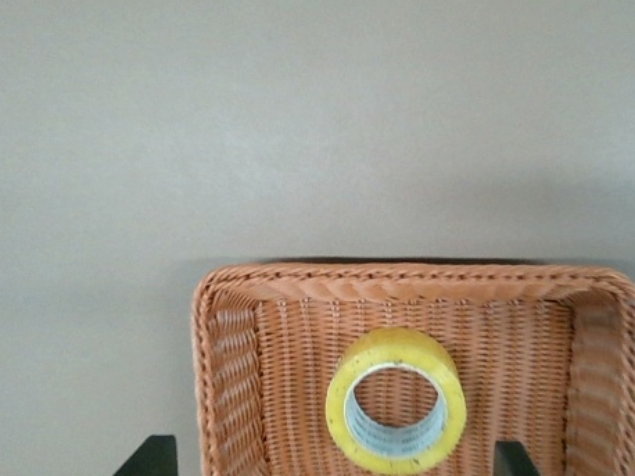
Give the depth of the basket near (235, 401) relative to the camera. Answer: 46.5 cm
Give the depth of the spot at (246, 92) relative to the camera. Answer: 46.9 cm
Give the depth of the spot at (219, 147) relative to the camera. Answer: 47.8 cm
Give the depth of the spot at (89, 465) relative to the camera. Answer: 53.4 cm
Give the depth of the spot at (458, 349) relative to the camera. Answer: 45.9 cm
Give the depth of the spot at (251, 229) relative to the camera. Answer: 48.1 cm
